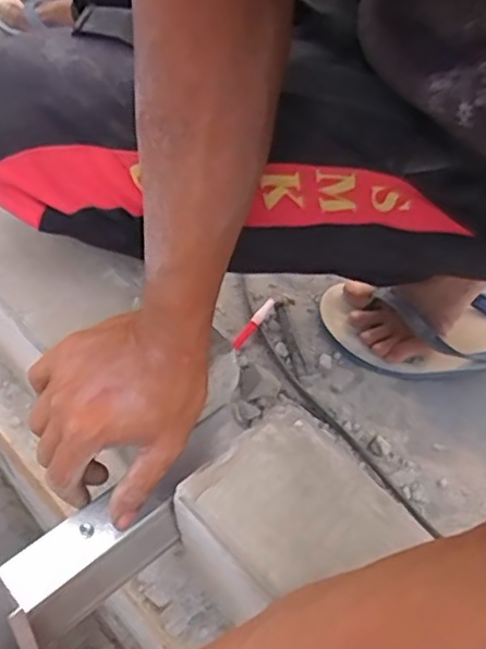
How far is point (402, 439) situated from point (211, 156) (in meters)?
0.424

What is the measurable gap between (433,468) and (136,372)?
1.246ft

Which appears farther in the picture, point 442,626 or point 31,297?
point 31,297

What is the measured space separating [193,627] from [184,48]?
46.6 centimetres

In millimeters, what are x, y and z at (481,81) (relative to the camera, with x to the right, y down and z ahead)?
(93, -95, 266)

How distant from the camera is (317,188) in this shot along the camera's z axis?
45.0 cm

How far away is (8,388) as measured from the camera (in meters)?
0.702

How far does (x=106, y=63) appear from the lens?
430mm

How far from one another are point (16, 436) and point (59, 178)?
32.5 centimetres

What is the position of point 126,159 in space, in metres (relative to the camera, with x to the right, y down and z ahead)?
(-0.075, -0.106, 0.436)

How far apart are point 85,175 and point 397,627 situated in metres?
0.325

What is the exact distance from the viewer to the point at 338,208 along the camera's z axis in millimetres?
461

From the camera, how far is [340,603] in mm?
322

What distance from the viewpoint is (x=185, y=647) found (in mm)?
578

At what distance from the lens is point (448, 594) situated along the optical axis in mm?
284

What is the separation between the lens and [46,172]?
0.449 metres

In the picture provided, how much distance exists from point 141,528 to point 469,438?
38.0cm

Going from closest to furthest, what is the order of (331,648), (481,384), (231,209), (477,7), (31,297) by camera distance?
1. (477,7)
2. (331,648)
3. (231,209)
4. (31,297)
5. (481,384)

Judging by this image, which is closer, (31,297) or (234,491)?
(234,491)

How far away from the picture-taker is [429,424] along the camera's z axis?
706mm

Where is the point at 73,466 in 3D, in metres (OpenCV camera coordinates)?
(-0.108, 0.091, 0.429)

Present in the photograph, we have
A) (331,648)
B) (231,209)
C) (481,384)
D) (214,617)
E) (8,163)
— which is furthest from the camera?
(481,384)

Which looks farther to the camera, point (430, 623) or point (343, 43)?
point (343, 43)
